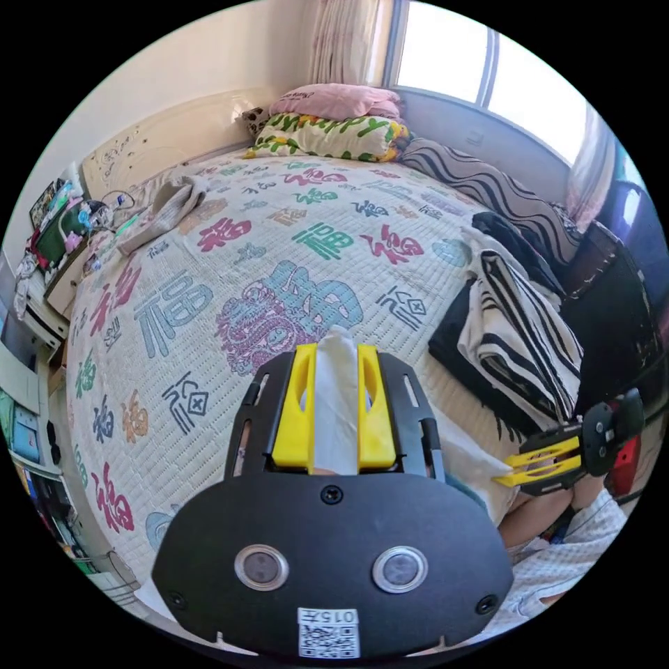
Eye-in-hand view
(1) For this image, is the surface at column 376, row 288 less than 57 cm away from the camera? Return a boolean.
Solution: true
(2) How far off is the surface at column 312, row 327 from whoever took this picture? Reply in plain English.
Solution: The distance between the lens and the surface at column 312, row 327 is 26.2 cm.
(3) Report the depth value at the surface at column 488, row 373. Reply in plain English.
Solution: From where the picture was taken, the surface at column 488, row 373 is about 20.1 cm away.
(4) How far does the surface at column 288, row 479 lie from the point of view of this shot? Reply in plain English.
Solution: The surface at column 288, row 479 has a depth from the camera of 4.9 cm.
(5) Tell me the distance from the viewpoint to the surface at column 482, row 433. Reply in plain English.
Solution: Relative to the camera, the surface at column 482, row 433 sits at a depth of 21.2 cm.
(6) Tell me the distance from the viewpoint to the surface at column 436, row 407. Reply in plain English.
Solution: The range from the camera to the surface at column 436, row 407 is 22.4 cm.
